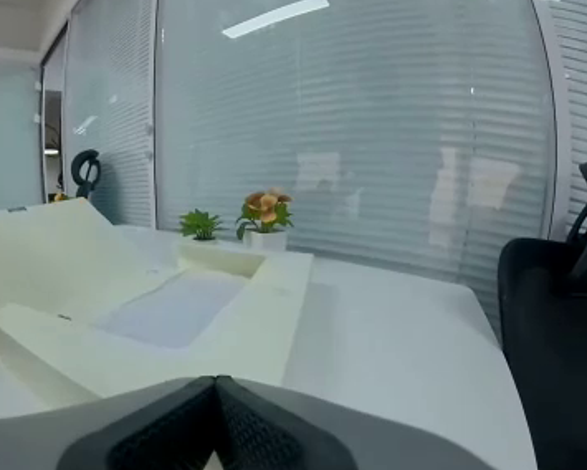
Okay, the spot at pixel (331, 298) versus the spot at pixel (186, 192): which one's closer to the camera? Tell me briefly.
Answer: The spot at pixel (331, 298), it seems.
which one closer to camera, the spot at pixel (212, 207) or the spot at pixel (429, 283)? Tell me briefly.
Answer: The spot at pixel (429, 283), by the look of it.
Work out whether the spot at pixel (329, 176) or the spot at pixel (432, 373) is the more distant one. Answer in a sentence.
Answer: I think the spot at pixel (329, 176).
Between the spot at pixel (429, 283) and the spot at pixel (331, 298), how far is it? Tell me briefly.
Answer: 20.9 cm
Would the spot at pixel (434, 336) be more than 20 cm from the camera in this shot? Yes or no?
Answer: Yes
